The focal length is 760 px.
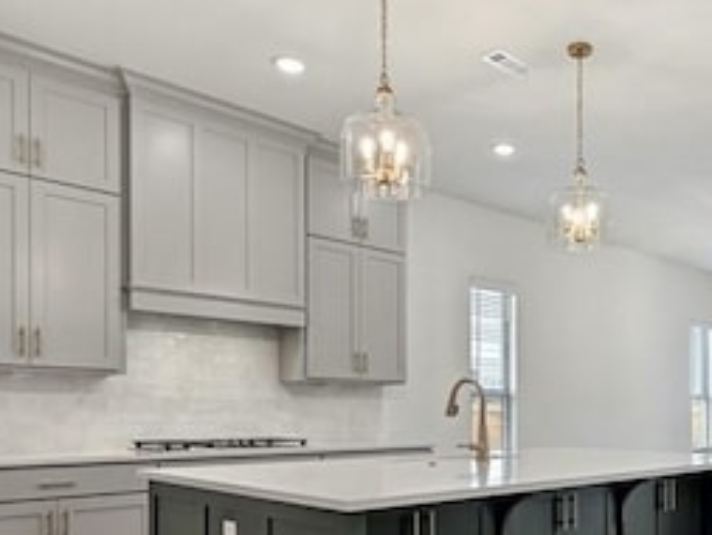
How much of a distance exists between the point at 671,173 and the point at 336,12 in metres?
3.06

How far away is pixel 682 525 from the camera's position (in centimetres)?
345

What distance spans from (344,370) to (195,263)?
48.7 inches

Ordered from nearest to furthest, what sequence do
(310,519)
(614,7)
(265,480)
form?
(310,519) → (265,480) → (614,7)

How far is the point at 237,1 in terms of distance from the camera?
3.90 meters

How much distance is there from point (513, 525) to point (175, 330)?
10.0 feet

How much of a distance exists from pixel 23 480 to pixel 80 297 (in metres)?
1.03

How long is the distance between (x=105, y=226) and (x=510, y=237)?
141 inches

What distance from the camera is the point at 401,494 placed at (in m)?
2.12

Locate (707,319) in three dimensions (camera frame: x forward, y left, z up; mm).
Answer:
(9058, -4488, -619)

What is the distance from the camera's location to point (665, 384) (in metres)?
8.40

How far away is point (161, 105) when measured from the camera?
4.99 m

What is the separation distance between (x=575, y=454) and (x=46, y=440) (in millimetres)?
2985

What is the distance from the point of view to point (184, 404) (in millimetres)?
5226

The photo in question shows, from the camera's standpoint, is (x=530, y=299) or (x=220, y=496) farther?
(x=530, y=299)

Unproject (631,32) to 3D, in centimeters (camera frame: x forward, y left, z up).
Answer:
(366, -133, 112)

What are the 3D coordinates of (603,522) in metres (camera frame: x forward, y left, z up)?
(3.07, -1.07, -1.11)

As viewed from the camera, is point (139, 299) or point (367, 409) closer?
point (139, 299)

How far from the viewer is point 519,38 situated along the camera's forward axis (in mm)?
3857

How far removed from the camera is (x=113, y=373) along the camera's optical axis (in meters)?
4.75

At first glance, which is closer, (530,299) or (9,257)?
(9,257)

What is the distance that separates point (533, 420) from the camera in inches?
274

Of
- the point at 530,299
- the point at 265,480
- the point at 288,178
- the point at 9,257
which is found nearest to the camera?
the point at 265,480
